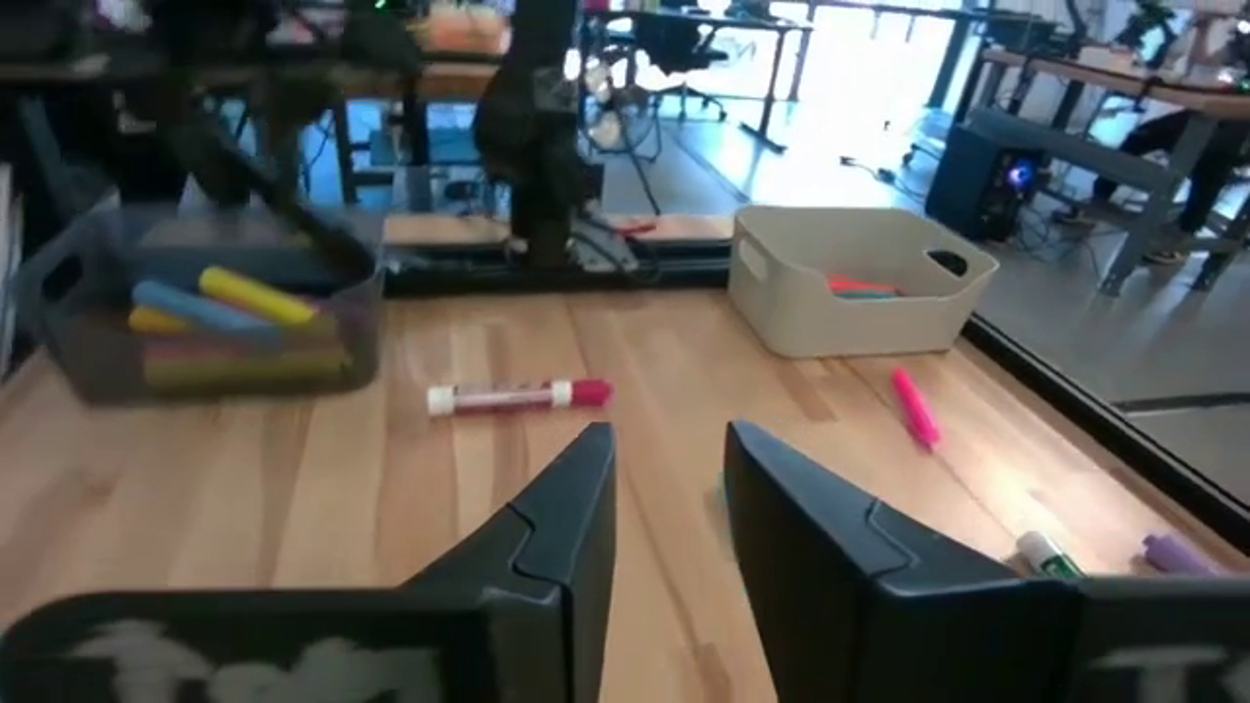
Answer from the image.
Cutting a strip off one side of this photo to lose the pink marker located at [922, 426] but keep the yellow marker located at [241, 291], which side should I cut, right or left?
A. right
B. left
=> A.
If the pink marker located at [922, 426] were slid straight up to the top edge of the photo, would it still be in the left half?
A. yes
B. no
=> B.
